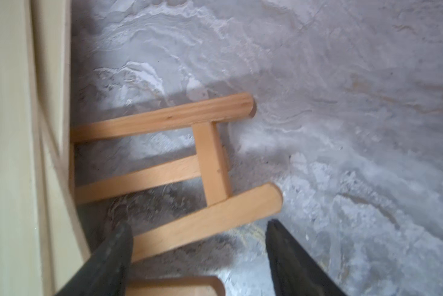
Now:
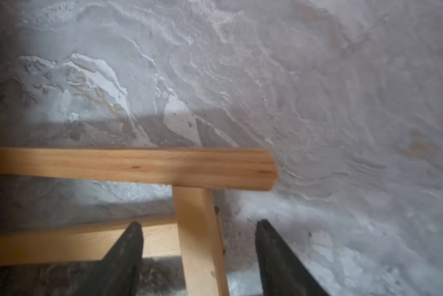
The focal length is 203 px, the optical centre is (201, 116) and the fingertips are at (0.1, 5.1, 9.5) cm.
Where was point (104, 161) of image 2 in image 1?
[150, 118]
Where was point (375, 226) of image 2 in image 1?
[335, 143]
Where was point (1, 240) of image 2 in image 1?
[85, 185]
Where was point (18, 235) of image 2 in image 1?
[96, 182]
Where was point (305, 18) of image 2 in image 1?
[273, 15]
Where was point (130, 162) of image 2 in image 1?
[166, 115]
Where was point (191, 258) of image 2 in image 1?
[205, 166]
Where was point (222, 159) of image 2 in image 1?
[221, 101]
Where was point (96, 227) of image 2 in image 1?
[145, 170]
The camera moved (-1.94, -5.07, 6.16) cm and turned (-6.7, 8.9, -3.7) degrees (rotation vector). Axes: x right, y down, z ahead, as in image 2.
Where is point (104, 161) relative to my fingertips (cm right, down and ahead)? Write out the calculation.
In image 1: (150, 118)
Lens distortion: small
Without the rotation = (150, 118) rotated by (6.7, -8.9, 3.7) degrees = (115, 89)
Shift in y = 89 - 161 = -72 px
Pixels from centre = 89 - 116 = -27 px
Depth = (focal length * move down - pixels from centre * move ahead) / shift = (203 * (-5.07) - (-27) * 6.16) / (-72) = (-1029.21 - (-166.32)) / (-72) = -862.89 / (-72) = 12.0 cm
Right of the camera: about -5.7 cm
Down from the camera: about 2.5 cm
From the fingertips = (right, down, depth) - fingertips = (-5.7, 2.5, 12.0) - (0.1, 5.1, 9.5) = (-5.8, -2.6, 2.5) cm
Would the fingertips close on that exact spot? no
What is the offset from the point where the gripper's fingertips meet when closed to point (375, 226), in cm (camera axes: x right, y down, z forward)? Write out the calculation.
In image 1: (335, 143)
Lens distortion: small
Without the rotation = (335, 143) rotated by (6.7, -8.9, 3.7) degrees = (292, 125)
Shift in y = 125 - 226 = -101 px
Pixels from centre = 125 - 116 = 9 px
Depth = (focal length * move down - pixels from centre * move ahead) / shift = (203 * (-5.07) - 9 * 6.16) / (-101) = (-1029.21 - 55.44) / (-101) = -1084.65 / (-101) = 10.7 cm
Right of the camera: about 9.2 cm
Down from the camera: about 5.3 cm
From the fingertips = (right, down, depth) - fingertips = (9.2, 5.3, 10.7) - (0.1, 5.1, 9.5) = (9.1, 0.2, 1.2) cm
Would the fingertips close on that exact spot? no
